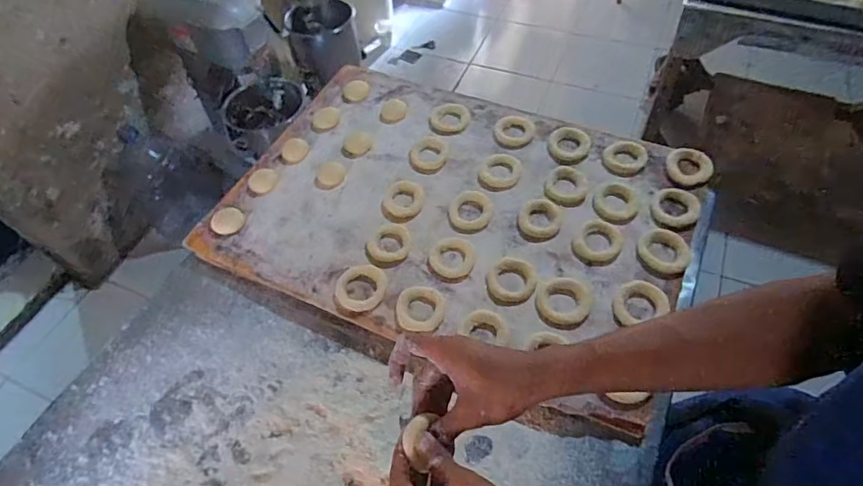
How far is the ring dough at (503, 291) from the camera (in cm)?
60.0
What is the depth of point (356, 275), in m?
0.602
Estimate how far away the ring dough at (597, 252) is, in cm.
61.6
